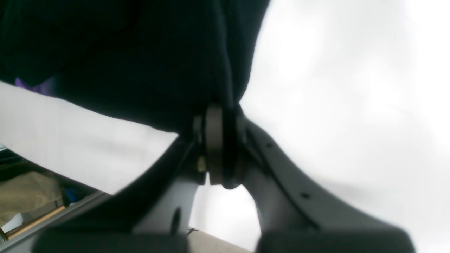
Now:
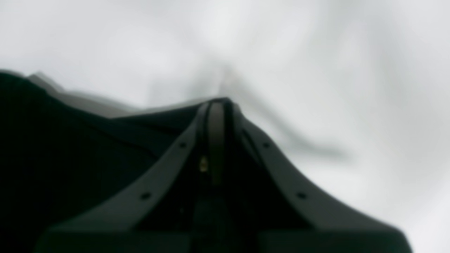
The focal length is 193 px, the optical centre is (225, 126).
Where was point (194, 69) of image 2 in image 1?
out of view
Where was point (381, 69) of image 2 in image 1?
out of view
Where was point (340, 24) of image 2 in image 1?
out of view
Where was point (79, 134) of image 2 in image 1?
out of view
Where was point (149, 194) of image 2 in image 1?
on the gripper
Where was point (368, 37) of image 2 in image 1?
out of view
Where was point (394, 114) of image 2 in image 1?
out of view
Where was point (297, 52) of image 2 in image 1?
out of view
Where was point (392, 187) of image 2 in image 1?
out of view
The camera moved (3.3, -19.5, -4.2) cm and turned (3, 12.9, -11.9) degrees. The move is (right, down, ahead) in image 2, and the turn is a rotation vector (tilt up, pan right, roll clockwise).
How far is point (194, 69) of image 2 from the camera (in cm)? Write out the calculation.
Match in image 1: out of view, so can't triangulate
Estimated depth: about 14.3 cm
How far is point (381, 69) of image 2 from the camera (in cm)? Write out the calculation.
Match in image 1: out of view, so can't triangulate
Estimated depth: about 13.4 cm
